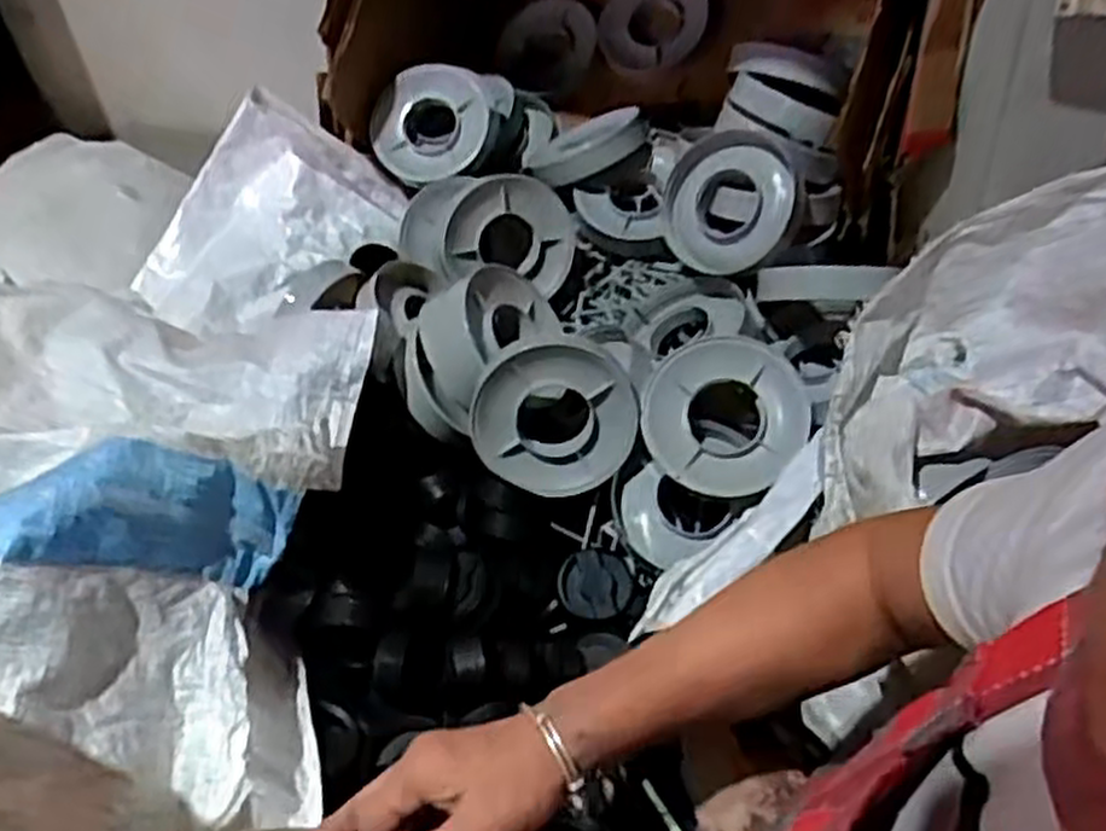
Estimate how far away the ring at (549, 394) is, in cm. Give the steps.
Endpoints: (469, 416), (639, 416)
Real span: about 16.2 cm
Span in the image = 639 - 469 = 170 px
Focal length: about 940 px
Depth = focal length * real span / span in the image = 940 * 16.2 / 170 = 89.6 cm
